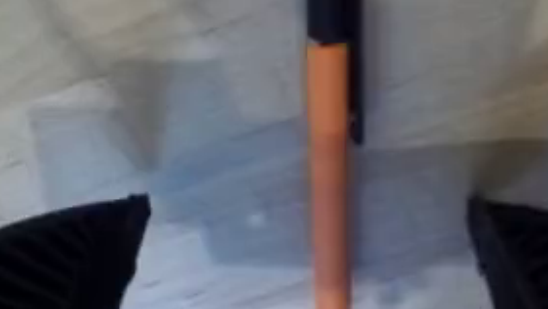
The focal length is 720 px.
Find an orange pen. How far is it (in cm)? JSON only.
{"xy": [333, 55], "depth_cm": 17.9}
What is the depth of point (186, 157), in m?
0.207
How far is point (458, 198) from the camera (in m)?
0.209
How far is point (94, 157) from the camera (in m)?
0.209
